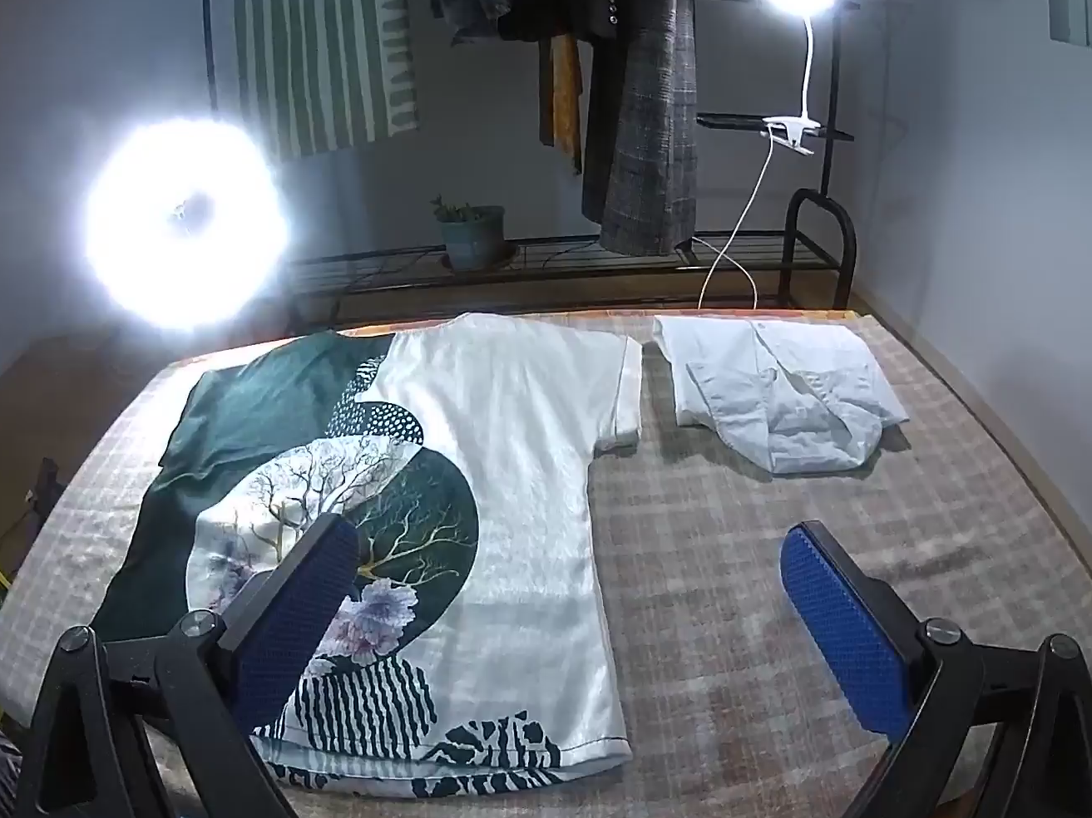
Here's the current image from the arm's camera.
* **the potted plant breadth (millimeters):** 135
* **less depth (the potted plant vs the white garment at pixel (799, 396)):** white garment
